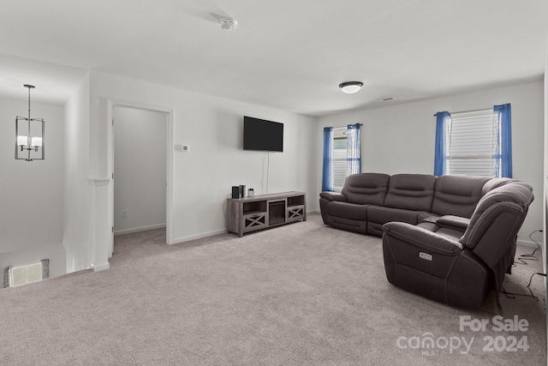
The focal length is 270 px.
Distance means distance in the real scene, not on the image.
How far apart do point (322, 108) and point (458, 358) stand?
15.8 ft

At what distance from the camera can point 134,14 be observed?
84.4 inches

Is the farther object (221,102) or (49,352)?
(221,102)

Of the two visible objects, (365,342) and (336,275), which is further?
(336,275)

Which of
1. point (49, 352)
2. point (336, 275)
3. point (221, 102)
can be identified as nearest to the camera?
point (49, 352)

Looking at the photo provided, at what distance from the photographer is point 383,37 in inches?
99.3

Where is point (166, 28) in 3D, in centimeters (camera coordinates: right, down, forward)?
(-94, -135, 238)

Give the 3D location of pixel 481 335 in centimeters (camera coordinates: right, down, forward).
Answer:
(148, 108, 193)

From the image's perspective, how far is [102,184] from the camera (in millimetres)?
3191

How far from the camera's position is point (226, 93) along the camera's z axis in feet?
14.9

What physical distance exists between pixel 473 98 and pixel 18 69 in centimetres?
655

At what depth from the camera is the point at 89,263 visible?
11.2 ft

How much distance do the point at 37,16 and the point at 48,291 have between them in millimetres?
2395

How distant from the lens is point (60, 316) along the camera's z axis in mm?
2139

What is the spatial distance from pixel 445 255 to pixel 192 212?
3512 millimetres

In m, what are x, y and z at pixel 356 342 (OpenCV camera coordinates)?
(0.56, 1.08, 1.84)

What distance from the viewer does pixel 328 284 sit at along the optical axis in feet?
9.00

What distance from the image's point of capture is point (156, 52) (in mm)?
2877

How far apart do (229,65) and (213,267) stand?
241cm

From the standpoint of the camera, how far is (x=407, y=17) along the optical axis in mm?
2184

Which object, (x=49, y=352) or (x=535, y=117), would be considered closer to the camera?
(x=49, y=352)

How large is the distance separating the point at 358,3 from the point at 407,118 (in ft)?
12.4

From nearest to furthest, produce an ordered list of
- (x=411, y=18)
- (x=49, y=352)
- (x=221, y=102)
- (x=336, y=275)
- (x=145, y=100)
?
(x=49, y=352) < (x=411, y=18) < (x=336, y=275) < (x=145, y=100) < (x=221, y=102)
